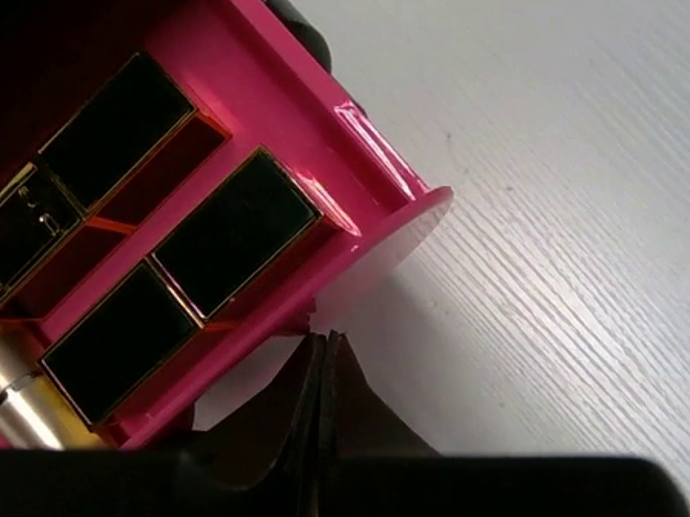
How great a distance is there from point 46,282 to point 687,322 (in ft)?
0.768

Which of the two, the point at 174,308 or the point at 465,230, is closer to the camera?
the point at 174,308

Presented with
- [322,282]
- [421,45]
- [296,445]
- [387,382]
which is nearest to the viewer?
[296,445]

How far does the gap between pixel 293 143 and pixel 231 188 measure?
0.020 m

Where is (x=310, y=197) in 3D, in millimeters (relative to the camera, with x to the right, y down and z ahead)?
(-8, -13, 135)

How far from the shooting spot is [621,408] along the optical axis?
0.243 meters

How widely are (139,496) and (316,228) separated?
0.105 meters

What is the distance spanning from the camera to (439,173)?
279 mm

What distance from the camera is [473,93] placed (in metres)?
0.281

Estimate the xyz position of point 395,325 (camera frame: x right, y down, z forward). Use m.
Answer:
(0.023, 0.030, 0.272)

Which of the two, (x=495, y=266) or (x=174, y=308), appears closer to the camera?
(x=174, y=308)

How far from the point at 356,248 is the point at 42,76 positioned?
94 mm

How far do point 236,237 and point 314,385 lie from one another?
1.70 inches

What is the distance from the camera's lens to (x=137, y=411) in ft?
0.471

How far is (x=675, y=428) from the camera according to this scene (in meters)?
0.237

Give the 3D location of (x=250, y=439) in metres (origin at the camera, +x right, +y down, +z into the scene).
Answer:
(-0.013, 0.025, 0.082)

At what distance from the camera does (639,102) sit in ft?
0.858

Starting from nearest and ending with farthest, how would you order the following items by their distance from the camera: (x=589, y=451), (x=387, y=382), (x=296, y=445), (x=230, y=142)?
(x=296, y=445) < (x=230, y=142) < (x=589, y=451) < (x=387, y=382)

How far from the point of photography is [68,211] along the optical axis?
0.143 meters

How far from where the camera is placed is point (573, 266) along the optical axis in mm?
257

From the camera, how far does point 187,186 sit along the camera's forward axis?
0.154 metres

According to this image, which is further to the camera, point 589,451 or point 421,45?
point 421,45

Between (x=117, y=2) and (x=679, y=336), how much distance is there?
23.3 centimetres
